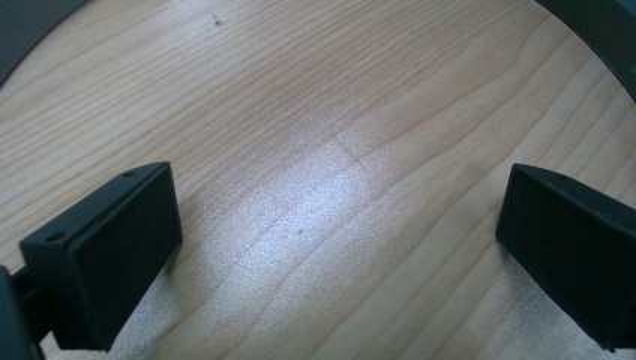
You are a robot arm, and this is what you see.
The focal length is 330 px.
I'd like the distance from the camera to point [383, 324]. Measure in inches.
3.4 inches
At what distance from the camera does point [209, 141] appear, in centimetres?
10.7 centimetres
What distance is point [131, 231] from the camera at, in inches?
2.6 inches
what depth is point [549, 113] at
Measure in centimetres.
11.4 centimetres
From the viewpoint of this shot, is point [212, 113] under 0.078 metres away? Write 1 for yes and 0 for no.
0
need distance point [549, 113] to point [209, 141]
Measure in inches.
4.7 inches
